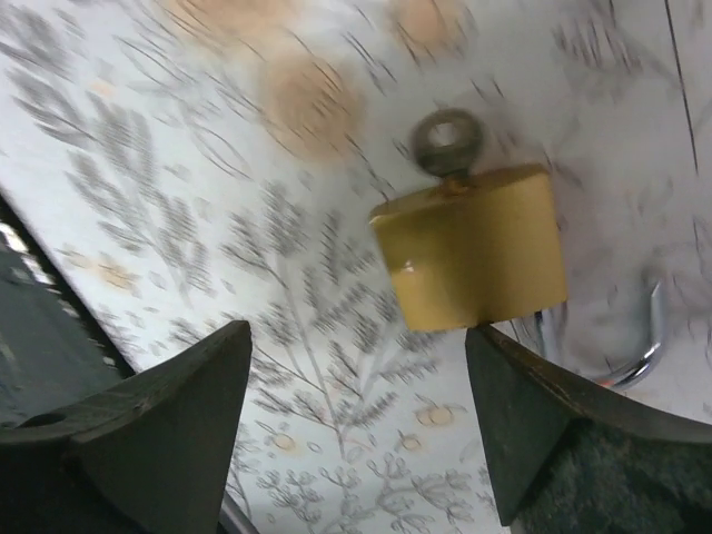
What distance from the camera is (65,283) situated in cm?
18.2

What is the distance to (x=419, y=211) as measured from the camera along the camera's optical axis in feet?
0.419

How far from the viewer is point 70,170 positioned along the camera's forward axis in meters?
0.157

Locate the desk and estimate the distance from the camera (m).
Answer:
(219, 223), 0.158 m

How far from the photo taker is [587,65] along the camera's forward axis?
11.8cm

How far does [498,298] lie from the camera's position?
13.1 centimetres

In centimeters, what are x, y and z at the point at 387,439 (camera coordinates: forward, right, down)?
(19.4, 1.3, 7.0)

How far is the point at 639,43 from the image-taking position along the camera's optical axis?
0.114 m

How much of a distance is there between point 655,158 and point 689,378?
79 mm

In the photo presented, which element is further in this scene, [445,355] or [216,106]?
[445,355]

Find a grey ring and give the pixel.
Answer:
[445,142]

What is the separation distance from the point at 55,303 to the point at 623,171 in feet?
0.661

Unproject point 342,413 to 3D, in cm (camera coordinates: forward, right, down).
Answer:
(19.1, -0.5, 5.8)

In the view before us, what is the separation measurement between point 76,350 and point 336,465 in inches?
4.67

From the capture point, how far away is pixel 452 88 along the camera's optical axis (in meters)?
0.126

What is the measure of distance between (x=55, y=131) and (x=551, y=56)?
0.483 ft

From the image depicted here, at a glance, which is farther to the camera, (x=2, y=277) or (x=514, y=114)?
(x=2, y=277)

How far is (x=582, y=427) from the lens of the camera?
0.071 meters

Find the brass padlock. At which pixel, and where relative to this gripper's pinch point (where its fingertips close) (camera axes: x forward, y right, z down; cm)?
(468,261), offset (-2.1, 2.9, -2.1)

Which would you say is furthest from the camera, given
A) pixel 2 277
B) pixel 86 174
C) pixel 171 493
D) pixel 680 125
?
pixel 2 277
